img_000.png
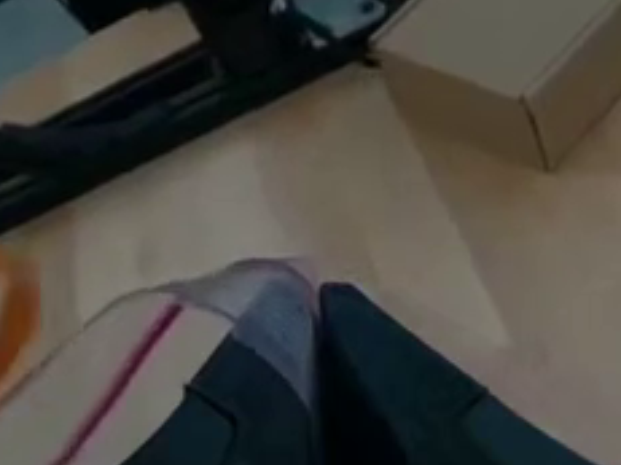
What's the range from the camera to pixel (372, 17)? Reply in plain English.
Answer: Pixel (372, 17) lies at roughly 53.2 cm from the camera.
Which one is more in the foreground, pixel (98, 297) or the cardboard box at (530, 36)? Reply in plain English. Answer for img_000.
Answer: Of pixel (98, 297) and the cardboard box at (530, 36), the shallower in depth is the cardboard box at (530, 36).
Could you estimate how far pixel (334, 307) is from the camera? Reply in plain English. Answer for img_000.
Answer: The z-distance from the camera to pixel (334, 307) is 9.5 cm.
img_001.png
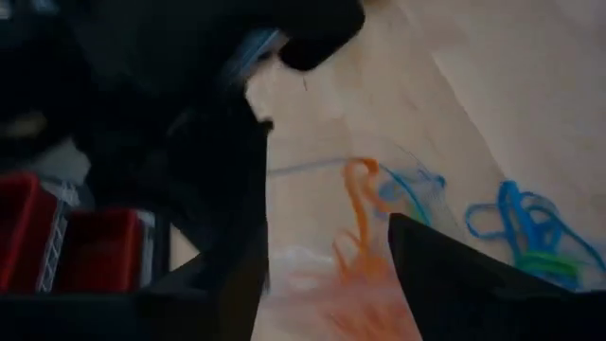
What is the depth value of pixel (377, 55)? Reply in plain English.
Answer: Pixel (377, 55) has a depth from the camera of 42.8 cm.
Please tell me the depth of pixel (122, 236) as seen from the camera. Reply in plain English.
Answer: Pixel (122, 236) is at a depth of 125.5 cm.
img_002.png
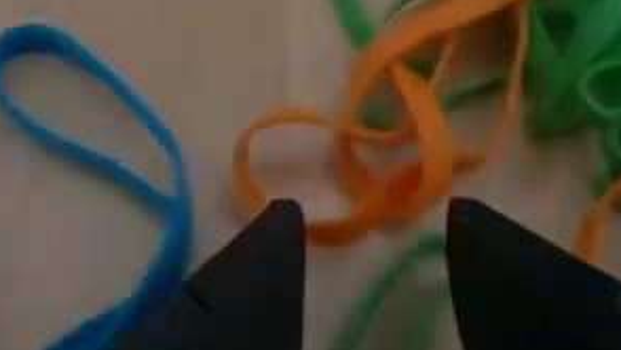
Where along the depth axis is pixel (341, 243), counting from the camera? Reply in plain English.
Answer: From the lens, pixel (341, 243) is about 12.1 cm away.
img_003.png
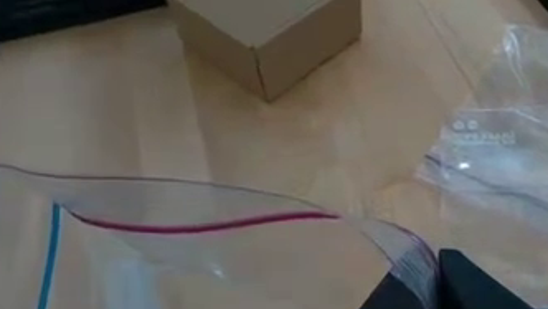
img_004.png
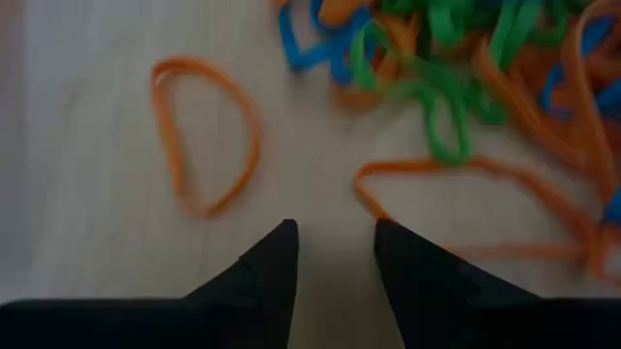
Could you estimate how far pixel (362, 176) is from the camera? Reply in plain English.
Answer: The estimated depth of pixel (362, 176) from the camera is 11.7 cm.
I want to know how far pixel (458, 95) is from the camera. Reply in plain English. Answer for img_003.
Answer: The distance from the camera to pixel (458, 95) comes out to 38.2 cm.
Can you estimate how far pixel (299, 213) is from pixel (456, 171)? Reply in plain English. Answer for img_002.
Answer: In the real scene, pixel (456, 171) and pixel (299, 213) are separated by 4.2 cm, point to point.
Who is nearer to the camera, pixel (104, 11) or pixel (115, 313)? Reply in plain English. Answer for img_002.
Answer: Of pixel (104, 11) and pixel (115, 313), the one in front from the camera's view is pixel (115, 313).
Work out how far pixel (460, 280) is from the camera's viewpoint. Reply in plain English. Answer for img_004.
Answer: Pixel (460, 280) lies at roughly 6.4 cm from the camera.
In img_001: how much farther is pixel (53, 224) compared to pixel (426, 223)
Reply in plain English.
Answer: The additional distance from the camera to pixel (53, 224), beyond pixel (426, 223), is 67.5 cm.
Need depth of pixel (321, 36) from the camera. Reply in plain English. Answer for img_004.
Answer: The camera is separated from pixel (321, 36) by 13.6 cm.
